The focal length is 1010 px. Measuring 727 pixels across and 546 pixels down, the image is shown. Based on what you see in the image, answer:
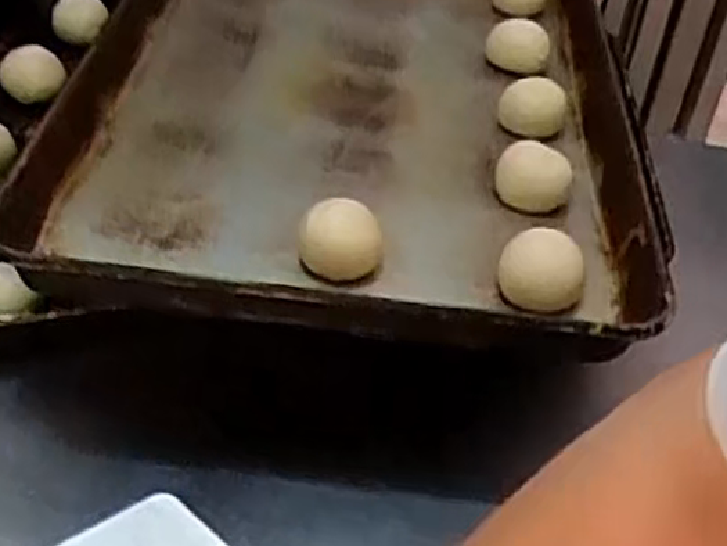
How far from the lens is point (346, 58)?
2.927ft

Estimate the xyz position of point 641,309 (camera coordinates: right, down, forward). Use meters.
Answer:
(0.179, 0.024, 0.650)

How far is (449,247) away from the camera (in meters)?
0.67

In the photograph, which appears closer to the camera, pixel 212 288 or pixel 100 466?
pixel 212 288

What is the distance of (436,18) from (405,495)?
0.53 metres

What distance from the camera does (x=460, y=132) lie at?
80.4cm

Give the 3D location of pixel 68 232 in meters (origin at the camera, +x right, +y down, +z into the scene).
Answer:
(-0.194, -0.027, 0.658)

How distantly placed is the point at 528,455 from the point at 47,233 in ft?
1.17

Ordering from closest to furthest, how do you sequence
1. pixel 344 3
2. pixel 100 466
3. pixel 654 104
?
1. pixel 100 466
2. pixel 344 3
3. pixel 654 104

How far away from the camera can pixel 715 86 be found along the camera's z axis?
203.1cm

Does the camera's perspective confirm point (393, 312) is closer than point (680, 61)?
Yes

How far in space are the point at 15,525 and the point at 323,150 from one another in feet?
1.21

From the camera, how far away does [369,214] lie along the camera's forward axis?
2.161 ft

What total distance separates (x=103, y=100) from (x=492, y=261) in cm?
34.1

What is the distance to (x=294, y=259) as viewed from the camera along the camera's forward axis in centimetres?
65.8

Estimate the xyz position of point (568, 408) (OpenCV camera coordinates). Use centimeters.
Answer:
(13.7, 9.0, 67.5)

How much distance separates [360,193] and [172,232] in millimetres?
133

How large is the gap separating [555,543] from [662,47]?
5.905 ft

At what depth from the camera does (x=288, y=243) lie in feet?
2.20

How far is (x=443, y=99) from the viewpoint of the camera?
0.85 metres

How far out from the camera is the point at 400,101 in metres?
0.84

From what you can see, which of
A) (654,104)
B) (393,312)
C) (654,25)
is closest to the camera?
(393,312)

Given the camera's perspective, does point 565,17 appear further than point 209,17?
Yes
